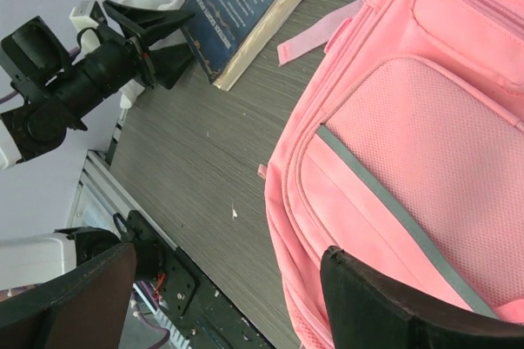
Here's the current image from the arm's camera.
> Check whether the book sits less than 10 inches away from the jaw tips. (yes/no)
no
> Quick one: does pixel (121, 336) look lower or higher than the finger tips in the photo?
lower
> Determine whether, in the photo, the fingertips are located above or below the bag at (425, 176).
below
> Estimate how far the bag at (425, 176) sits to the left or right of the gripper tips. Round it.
right 6 inches
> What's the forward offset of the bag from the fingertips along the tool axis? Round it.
4 inches
